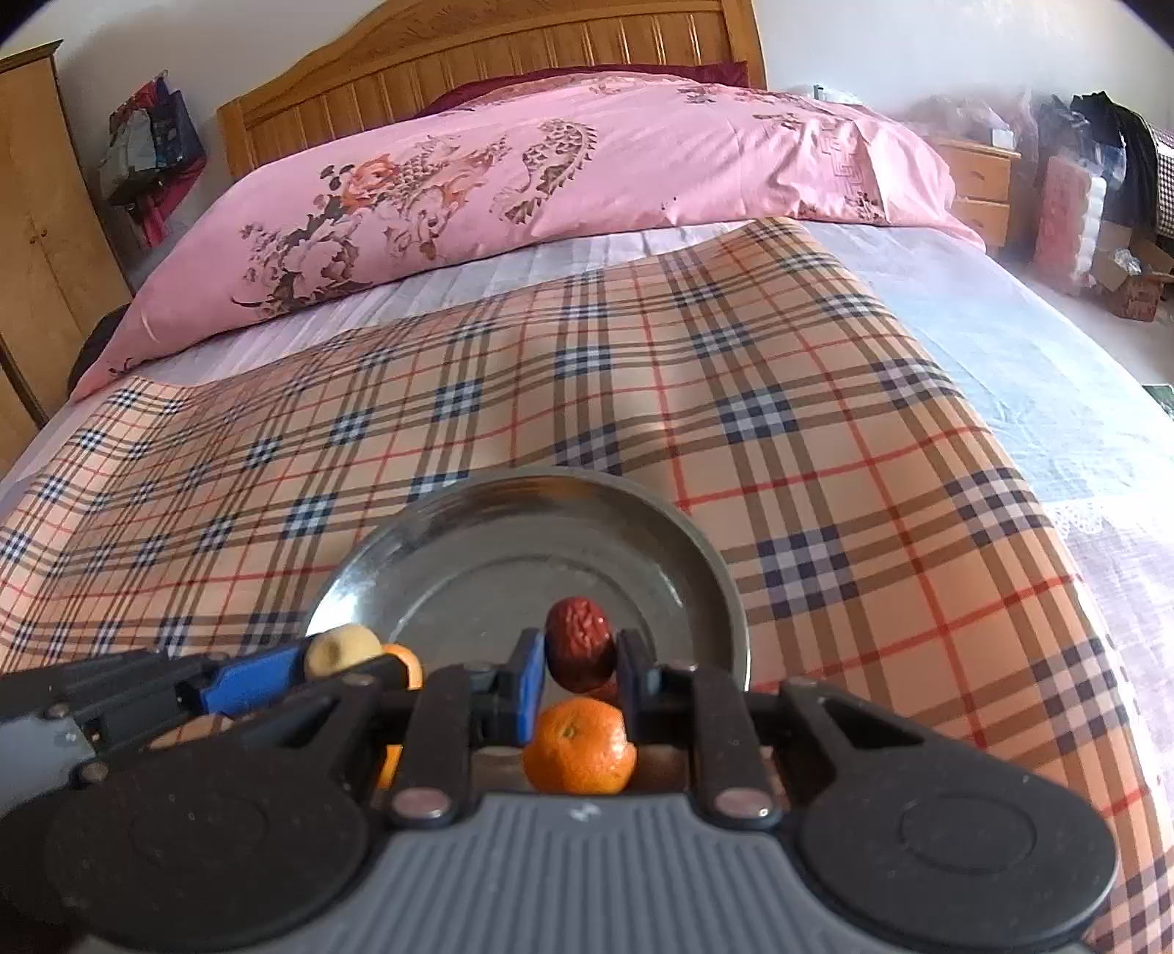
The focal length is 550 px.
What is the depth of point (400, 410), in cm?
41.1
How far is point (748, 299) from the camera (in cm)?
39.7
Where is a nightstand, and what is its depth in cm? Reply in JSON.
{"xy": [980, 170], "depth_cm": 121.3}
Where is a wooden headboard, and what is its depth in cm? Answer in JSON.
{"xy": [430, 61], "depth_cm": 131.0}
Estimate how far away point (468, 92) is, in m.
1.325
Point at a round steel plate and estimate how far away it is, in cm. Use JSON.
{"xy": [470, 564], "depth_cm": 28.5}
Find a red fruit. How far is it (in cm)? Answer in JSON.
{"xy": [580, 647], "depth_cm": 13.4}
